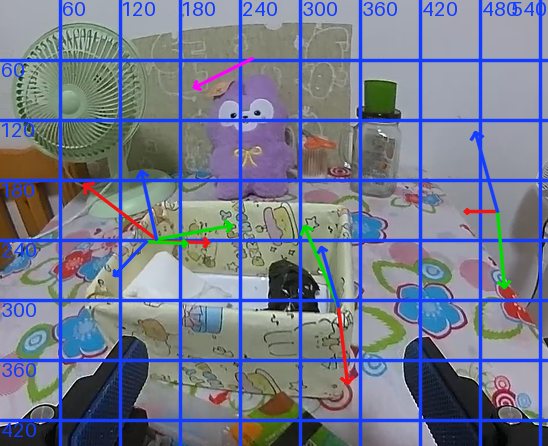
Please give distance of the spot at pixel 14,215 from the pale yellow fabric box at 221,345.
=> 83.5 cm
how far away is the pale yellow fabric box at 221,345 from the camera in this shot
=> 22.7 cm
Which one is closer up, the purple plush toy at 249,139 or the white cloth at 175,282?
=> the white cloth
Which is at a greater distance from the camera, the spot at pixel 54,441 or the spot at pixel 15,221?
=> the spot at pixel 15,221
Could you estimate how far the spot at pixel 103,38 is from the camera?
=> 38.7 cm
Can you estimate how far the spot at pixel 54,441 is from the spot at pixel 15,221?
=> 94.1 cm
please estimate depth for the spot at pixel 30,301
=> 36.3 cm
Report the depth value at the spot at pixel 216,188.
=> 57.4 cm
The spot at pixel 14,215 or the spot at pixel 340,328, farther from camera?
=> the spot at pixel 14,215
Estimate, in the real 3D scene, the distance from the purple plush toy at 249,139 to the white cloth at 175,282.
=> 31.0 cm
